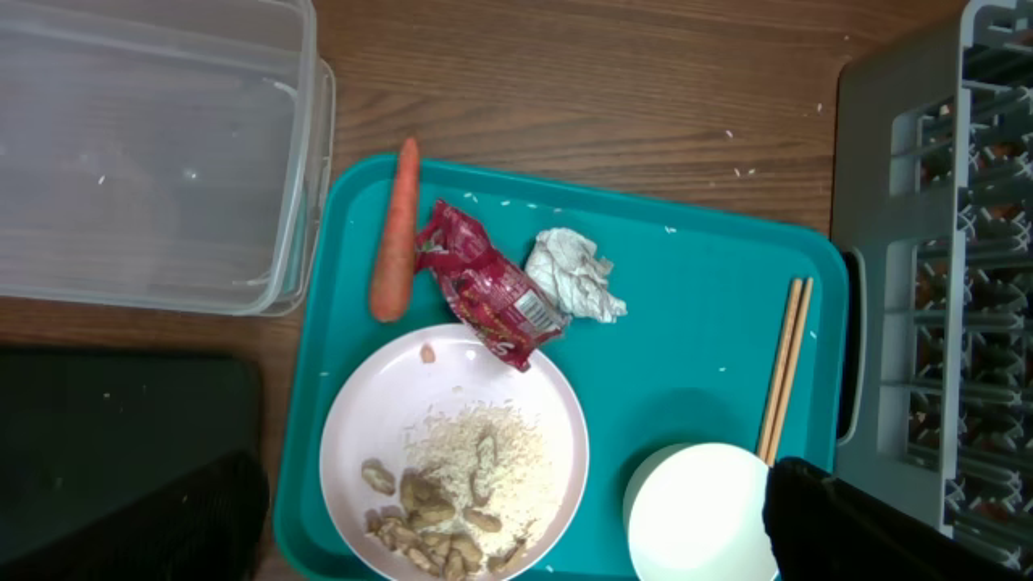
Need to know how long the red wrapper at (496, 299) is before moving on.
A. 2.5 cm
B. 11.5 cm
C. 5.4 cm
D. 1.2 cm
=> B
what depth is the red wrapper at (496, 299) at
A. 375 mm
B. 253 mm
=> A
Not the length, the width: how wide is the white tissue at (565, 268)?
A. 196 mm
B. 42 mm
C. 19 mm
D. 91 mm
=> B
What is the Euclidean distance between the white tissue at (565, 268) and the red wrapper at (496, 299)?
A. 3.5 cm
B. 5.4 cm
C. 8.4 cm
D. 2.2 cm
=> B
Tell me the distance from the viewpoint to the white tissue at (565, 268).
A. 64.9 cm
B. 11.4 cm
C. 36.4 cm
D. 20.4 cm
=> C
